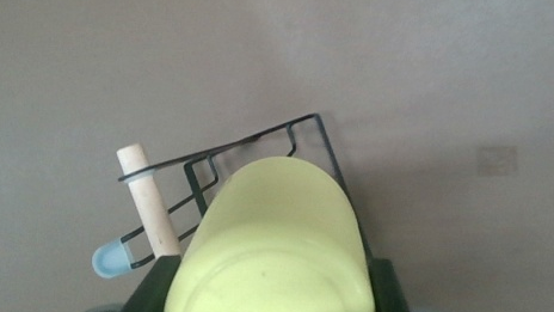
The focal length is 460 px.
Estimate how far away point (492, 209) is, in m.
0.360
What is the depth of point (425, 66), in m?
0.368
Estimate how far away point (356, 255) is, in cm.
12.7
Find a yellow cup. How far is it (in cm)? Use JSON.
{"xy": [270, 306], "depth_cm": 11.8}
